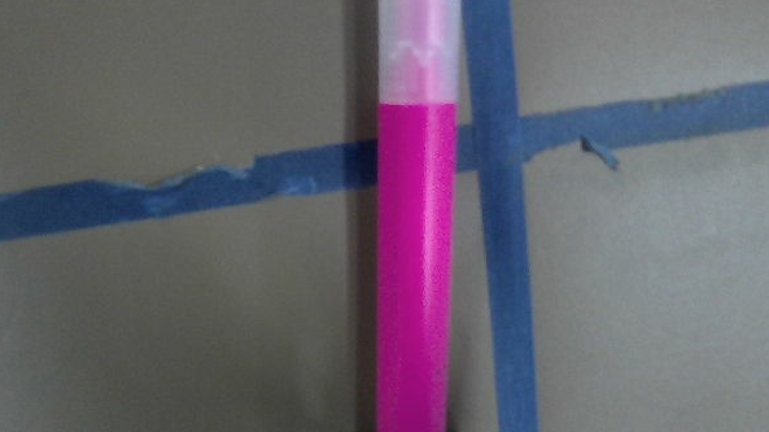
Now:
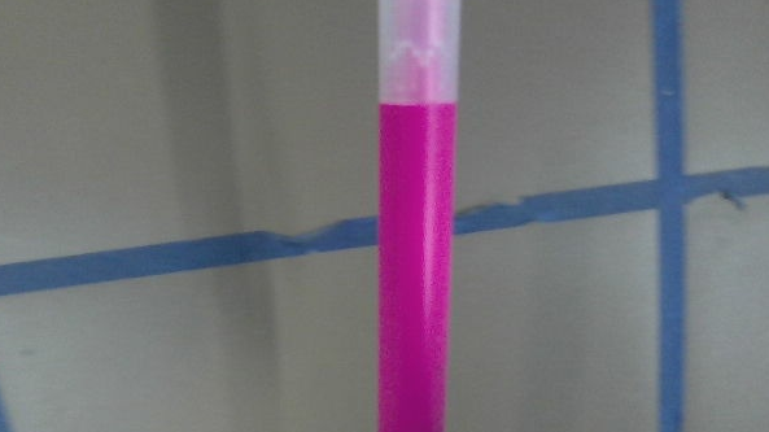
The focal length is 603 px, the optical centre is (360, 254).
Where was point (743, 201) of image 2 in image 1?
[616, 156]
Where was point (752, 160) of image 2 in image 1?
[627, 90]
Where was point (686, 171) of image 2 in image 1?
[525, 111]
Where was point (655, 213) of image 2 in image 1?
[478, 177]
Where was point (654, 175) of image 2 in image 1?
[471, 117]
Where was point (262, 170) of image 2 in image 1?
out of view
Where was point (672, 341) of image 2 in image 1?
[520, 365]
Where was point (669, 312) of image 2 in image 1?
[513, 323]
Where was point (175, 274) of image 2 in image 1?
out of view
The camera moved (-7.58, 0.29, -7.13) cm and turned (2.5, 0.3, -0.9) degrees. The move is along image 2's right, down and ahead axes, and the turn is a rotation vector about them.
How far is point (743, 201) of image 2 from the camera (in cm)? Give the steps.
Same point in image 1: (616, 156)
Lens distortion: small
Without the rotation = (616, 156) rotated by (-2.5, -0.3, 0.9) degrees = (612, 187)
Shift in x = 612 − 743 = -131 px
Pixels from centre = 612 − 360 = 252 px
Depth = (focal length × move right − pixels from centre × move ahead) ÷ shift = (603 × (-7.58) − 252 × (-7.13)) ÷ (-131) = (-4570.74 − (-1796.76)) ÷ (-131) = -2773.98 ÷ (-131) = 21.2 cm
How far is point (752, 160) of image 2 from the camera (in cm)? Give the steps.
Same point in image 1: (627, 90)
Lens distortion: small
Without the rotation = (627, 90) rotated by (-2.5, -0.3, 0.9) degrees = (623, 122)
Shift in x = 623 − 752 = -129 px
Pixels from centre = 623 − 360 = 263 px
Depth = (focal length × move right − pixels from centre × move ahead) ÷ shift = (603 × (-7.58) − 263 × (-7.13)) ÷ (-129) = (-4570.74 − (-1875.19)) ÷ (-129) = -2695.55 ÷ (-129) = 20.9 cm
